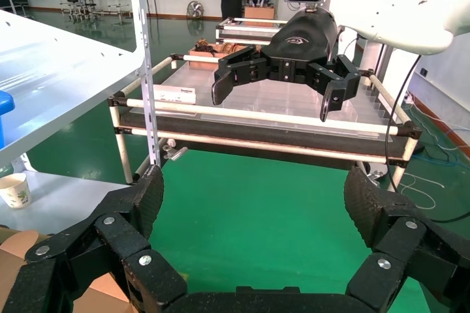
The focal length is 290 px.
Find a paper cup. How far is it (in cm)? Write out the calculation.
Location: (12, 185)
Edge pixels: (8, 175), (16, 208)
Apparent span = sqrt((16 - 8)^2 + (208 - 175)^2) = 34 px
Real span ≈ 9.4 cm
Distance = focal length * real span / apparent span = 290 * 9.4 / 34 = 80.2 cm
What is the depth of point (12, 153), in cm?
34.4
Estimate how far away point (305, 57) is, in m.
0.291
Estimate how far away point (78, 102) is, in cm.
44.3
